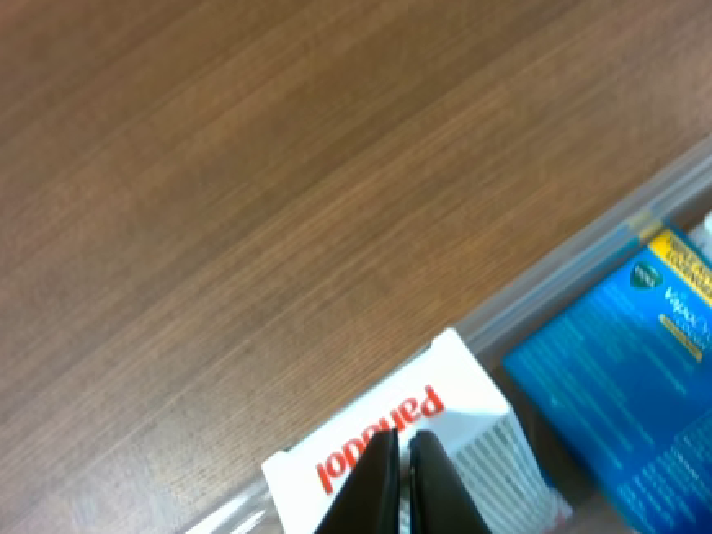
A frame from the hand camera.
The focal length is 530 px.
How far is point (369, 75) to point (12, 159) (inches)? about 8.0 inches
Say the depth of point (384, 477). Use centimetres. about 7.4 centimetres
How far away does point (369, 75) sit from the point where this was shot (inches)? about 10.5 inches
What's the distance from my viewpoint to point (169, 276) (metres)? about 0.268 metres
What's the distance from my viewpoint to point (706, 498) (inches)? about 6.0 inches
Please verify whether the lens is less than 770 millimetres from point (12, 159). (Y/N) Y
